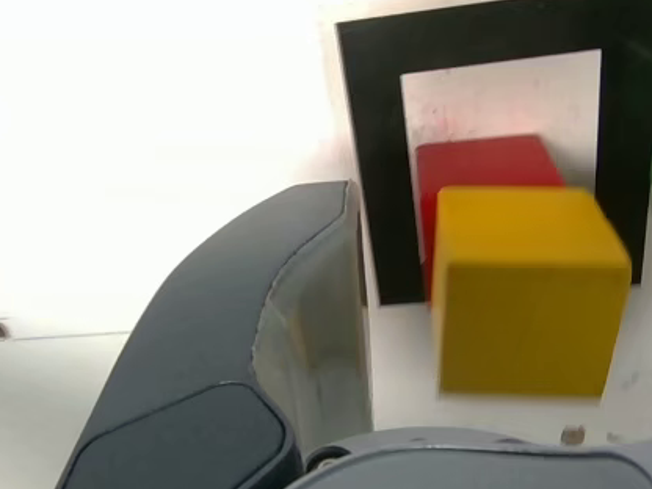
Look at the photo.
what depth is pixel (300,74) at
Give it in cm. Format: JSON
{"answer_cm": 19.7}
Tell me the distance between the camera and pixel (376,239). Give it in cm. Format: JSON
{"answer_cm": 22.4}
Tell me the depth offset from pixel (554,392) to pixel (441,116). Give it in cm. Format: JSON
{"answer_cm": 5.0}
For the log: distance between pixel (419,44) and pixel (300,74)? Give it in cm. Format: JSON
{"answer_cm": 3.9}
From the viewpoint of this shot, is pixel (35,176) under 41cm away? Format: JSON
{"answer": true}
What is the distance between pixel (554,392) and pixel (569,210), measured point to point? Give it in cm. Format: JSON
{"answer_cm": 4.5}
